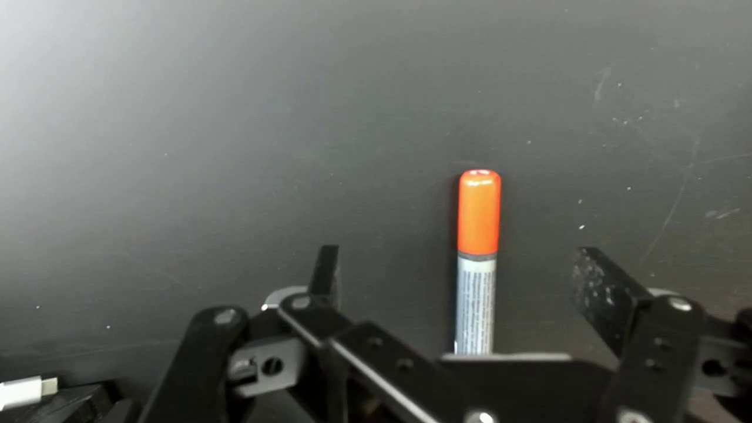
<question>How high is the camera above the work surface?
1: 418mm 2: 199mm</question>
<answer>2</answer>
